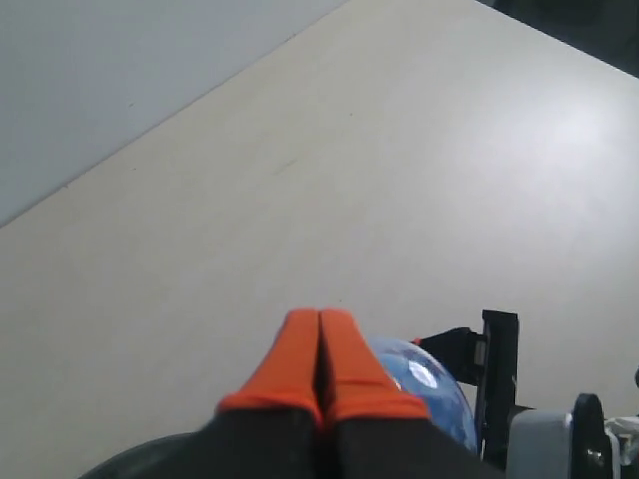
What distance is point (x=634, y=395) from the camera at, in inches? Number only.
16.7
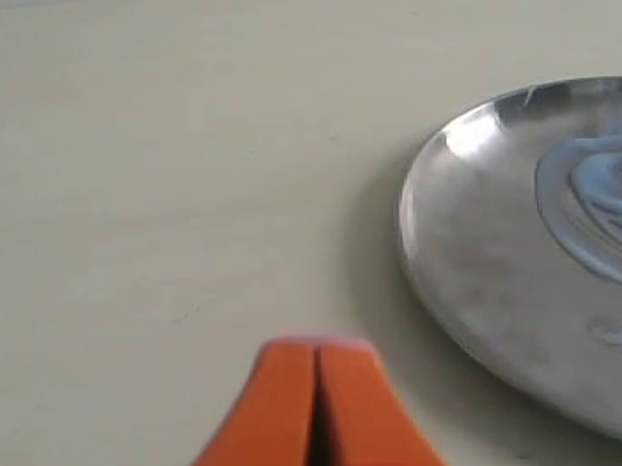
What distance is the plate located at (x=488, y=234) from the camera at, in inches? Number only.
15.8
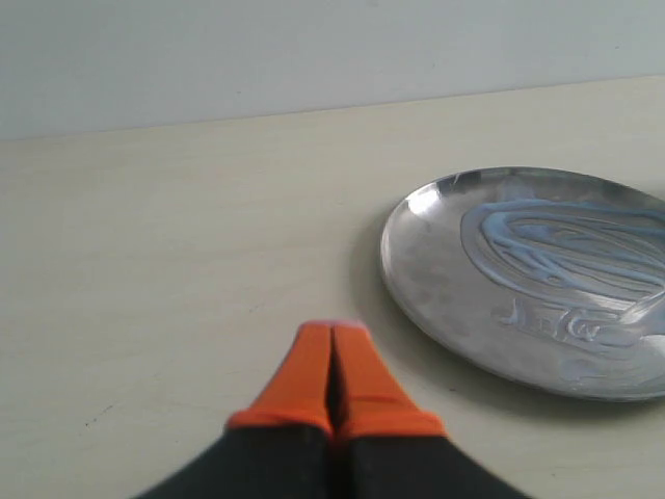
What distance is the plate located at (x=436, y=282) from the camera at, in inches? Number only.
15.0
